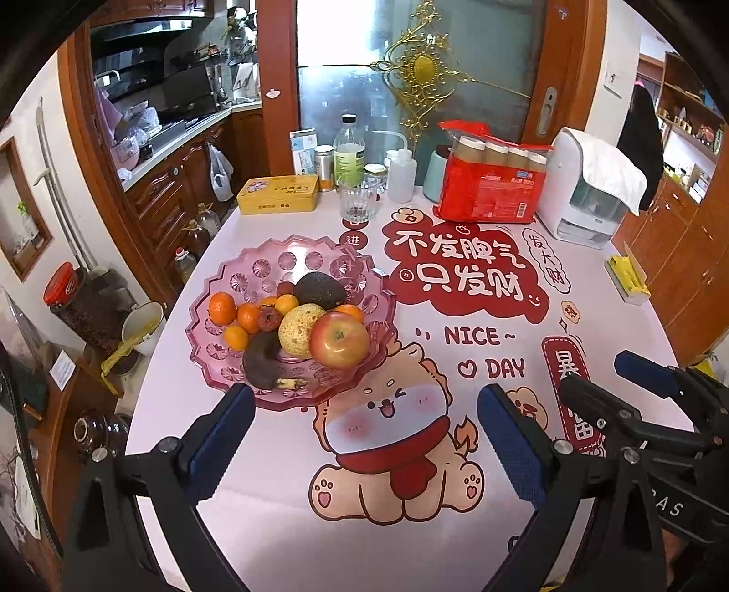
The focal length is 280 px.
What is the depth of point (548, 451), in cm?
6.5
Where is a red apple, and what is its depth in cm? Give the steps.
Position in the image: (340, 339)
Endpoints: (309, 334), (369, 348)
Apparent size = √((369 - 309)² + (348 - 334)²) = 62 px
Real size ≈ 6.6 cm
Depth = focal length × real size / apparent size = 280 × 6.6 / 62 = 29.8 cm
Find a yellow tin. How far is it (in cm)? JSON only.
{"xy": [277, 196], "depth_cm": 56.3}
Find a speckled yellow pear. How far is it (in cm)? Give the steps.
Position in the image: (297, 329)
Endpoints: (290, 355), (307, 304)
Apparent size = √((307 - 290)² + (355 - 304)²) = 54 px
Real size ≈ 6.7 cm
Depth = focal length × real size / apparent size = 280 × 6.7 / 54 = 34.7 cm
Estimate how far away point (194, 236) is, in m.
1.318
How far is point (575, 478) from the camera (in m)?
0.051
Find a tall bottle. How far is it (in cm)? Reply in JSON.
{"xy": [348, 152], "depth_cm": 55.7}
